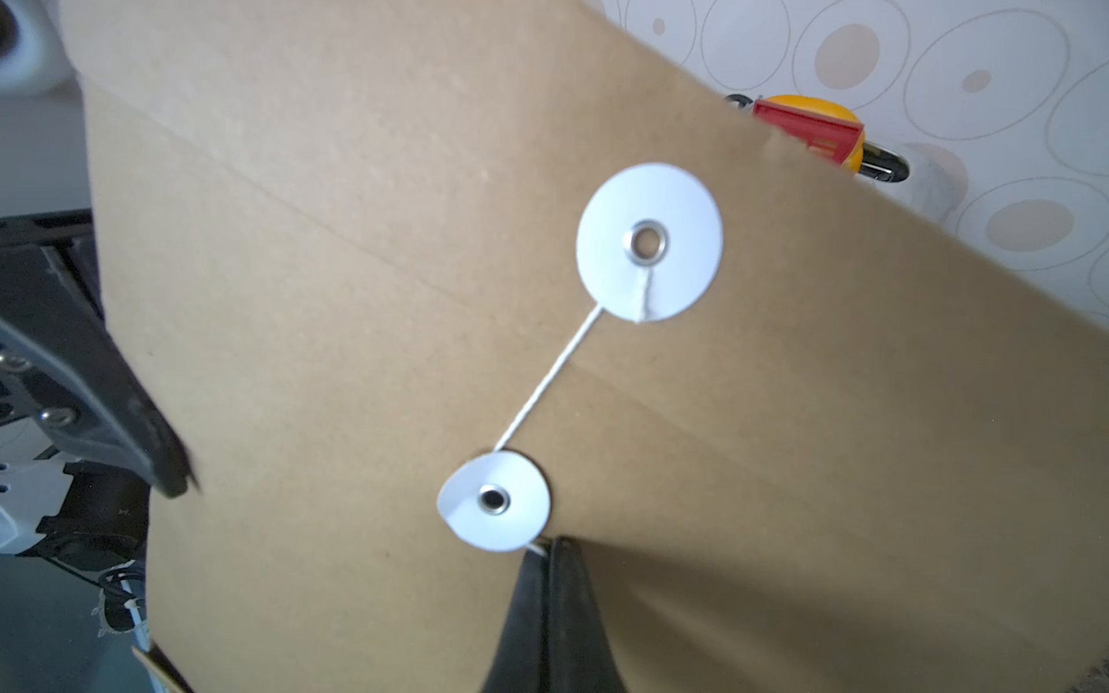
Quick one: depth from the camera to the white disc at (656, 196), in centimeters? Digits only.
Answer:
6.4
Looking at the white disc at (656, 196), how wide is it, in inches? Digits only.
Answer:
0.9
